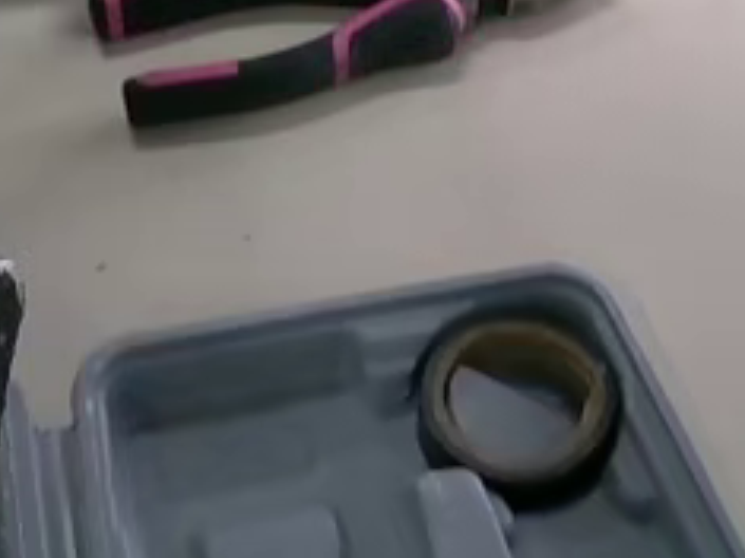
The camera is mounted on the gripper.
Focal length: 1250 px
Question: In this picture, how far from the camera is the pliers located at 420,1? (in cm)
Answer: 35.2 centimetres

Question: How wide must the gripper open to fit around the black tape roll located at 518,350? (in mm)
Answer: 42 millimetres

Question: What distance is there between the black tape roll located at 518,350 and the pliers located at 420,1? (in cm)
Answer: 11.9 centimetres

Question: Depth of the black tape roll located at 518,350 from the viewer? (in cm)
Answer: 27.5 centimetres

